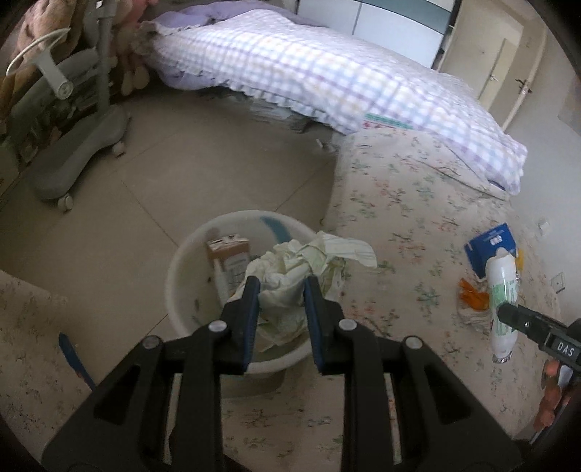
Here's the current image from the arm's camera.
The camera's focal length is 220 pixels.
**Question:** How far is the point at column 413, row 166 from me, looking through this camera? Round it.
**Answer:** About 36 cm

**Question:** How much further away from here is the point at column 154, row 288 than the point at column 183, row 258? Round it.
**Answer:** About 25 cm

**Question:** Is the point at column 242, row 387 further back in the scene than the point at column 455, row 249?
**Answer:** Yes

**Question:** I'd like the distance from the camera to the point at column 402, row 248. Round it.
**Answer:** About 25 cm

**Question:** Where along the depth axis is the point at column 327, row 201, counting from the camera? Round it.
**Answer:** About 72 cm

